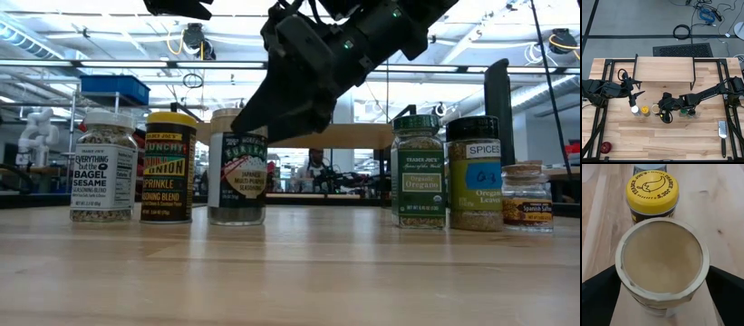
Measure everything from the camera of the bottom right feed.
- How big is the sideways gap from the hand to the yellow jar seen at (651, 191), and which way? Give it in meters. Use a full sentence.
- The lateral move that lines the hand up with the yellow jar seen at (651, 191) is 0.010 meters left.
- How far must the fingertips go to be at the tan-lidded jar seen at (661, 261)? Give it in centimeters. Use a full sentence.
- The tan-lidded jar seen at (661, 261) lies roughly 1.3 centimeters from the fingertips.
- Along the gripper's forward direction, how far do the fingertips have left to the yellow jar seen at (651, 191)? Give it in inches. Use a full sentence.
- The fingertips would draw level with the yellow jar seen at (651, 191) after a forward move of 1.5 inches.
